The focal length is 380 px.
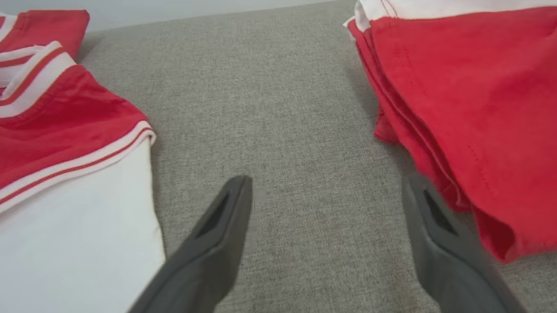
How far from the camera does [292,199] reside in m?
0.182

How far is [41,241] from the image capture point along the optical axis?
0.599ft

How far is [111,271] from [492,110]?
180mm

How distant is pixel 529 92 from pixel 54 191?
9.41 inches

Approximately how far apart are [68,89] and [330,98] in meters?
0.148

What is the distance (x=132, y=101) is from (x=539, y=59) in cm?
24.0

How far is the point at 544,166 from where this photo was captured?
0.142 m

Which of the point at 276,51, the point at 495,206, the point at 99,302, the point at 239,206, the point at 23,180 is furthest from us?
the point at 276,51

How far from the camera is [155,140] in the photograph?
22.7 centimetres

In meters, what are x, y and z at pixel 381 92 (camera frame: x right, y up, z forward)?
(0.052, 0.032, 0.186)

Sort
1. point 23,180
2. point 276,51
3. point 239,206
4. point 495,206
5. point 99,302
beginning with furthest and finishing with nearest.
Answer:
point 276,51, point 23,180, point 99,302, point 495,206, point 239,206

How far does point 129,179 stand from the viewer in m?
0.200

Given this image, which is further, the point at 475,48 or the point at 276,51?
the point at 276,51

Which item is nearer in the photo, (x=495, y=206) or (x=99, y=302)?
(x=495, y=206)

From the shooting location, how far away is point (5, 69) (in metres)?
0.238

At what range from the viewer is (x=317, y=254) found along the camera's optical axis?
0.158 metres

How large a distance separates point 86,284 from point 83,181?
0.194 ft

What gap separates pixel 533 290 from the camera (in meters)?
0.133

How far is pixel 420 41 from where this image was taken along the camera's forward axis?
0.187 metres

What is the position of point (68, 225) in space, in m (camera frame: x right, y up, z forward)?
(-0.095, -0.032, 0.186)

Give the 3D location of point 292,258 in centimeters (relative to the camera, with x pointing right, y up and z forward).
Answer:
(0.6, -4.4, 15.9)

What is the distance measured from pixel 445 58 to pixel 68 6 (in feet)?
1.731

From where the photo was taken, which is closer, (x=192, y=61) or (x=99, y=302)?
(x=99, y=302)
